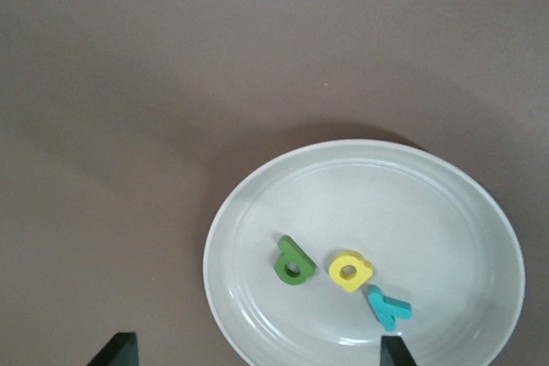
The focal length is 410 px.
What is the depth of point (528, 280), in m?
0.26
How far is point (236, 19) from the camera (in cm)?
23.8
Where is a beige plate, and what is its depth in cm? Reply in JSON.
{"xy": [479, 204], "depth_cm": 23.2}
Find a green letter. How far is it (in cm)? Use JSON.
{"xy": [293, 262], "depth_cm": 27.5}
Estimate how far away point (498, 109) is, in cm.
23.0
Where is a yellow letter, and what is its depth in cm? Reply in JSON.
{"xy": [350, 270], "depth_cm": 27.6}
